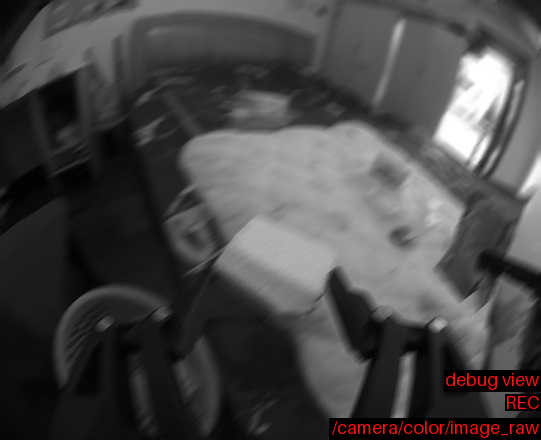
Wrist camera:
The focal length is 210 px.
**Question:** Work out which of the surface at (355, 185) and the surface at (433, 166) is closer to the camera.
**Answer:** surface at (355, 185)

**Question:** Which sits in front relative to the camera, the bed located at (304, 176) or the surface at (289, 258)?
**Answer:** surface at (289, 258)

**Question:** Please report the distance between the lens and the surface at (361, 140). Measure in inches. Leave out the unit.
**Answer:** 26.7

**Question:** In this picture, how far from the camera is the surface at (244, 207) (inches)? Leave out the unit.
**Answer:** 11.7

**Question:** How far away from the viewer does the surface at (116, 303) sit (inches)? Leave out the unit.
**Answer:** 9.5

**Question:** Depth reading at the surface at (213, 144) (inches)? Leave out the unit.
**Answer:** 17.1

